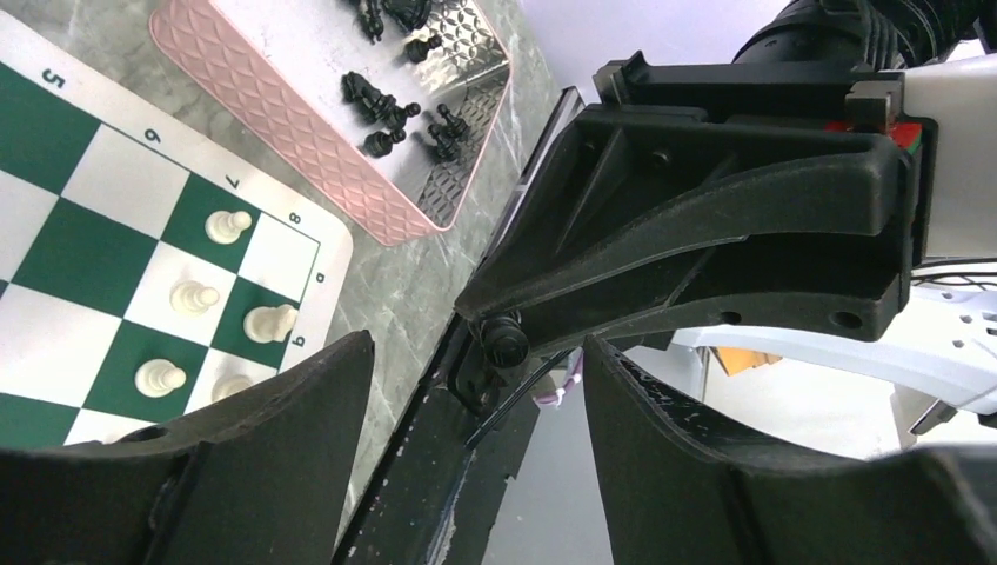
For the board at pixel (x=115, y=179) to come early in a sideways sweep across the picture, which side should the sweep start on, right or left?
left
To close the horizontal gap between the black pawn at pixel (x=416, y=47) and the gripper by moving only the black pawn at pixel (x=416, y=47), should it be shifted left or right?
right
